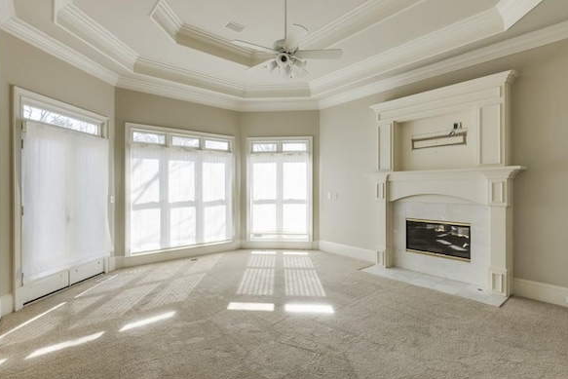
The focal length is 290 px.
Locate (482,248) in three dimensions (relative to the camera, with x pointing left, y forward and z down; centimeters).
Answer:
(-266, 382, 80)

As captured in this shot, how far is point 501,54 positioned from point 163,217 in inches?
226

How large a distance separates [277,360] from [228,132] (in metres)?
4.80

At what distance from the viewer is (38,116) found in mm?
3618

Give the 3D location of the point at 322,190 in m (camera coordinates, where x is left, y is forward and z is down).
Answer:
(-0.83, 6.14, 0.02)

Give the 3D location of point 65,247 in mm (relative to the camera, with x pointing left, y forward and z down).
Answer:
(2873, 3868, 772)

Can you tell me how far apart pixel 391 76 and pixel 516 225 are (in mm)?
2856

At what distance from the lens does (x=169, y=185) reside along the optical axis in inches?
212

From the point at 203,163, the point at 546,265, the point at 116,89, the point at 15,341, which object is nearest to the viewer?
the point at 15,341

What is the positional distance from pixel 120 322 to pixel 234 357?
142cm

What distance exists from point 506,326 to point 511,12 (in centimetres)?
333

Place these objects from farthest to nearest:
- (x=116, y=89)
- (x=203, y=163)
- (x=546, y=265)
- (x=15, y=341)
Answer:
1. (x=203, y=163)
2. (x=116, y=89)
3. (x=546, y=265)
4. (x=15, y=341)

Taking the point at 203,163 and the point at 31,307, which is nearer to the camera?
the point at 31,307

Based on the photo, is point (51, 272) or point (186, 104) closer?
point (51, 272)

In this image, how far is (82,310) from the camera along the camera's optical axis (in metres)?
3.28

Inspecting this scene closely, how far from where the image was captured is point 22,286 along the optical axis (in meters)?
3.37

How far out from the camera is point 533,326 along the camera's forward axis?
2.77 m

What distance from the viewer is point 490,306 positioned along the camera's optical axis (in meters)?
3.25

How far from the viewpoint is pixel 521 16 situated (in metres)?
3.03

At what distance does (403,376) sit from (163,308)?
8.43ft

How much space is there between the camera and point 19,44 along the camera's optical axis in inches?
134

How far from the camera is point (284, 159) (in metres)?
6.25

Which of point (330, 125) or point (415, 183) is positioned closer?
point (415, 183)
